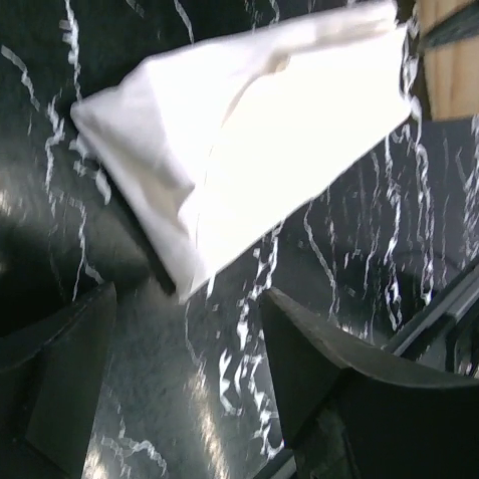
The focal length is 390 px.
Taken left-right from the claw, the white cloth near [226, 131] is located 1.8 centimeters to the right.
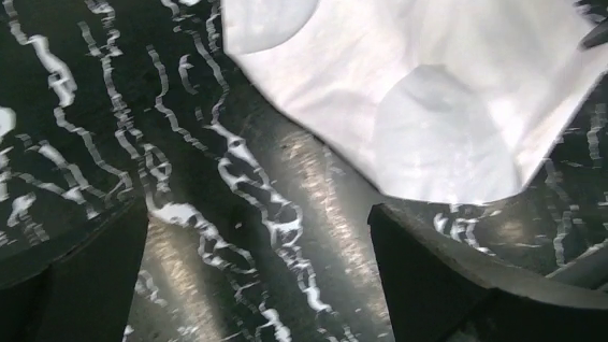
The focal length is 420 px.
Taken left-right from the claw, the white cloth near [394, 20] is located 9.6 centimeters to the right.
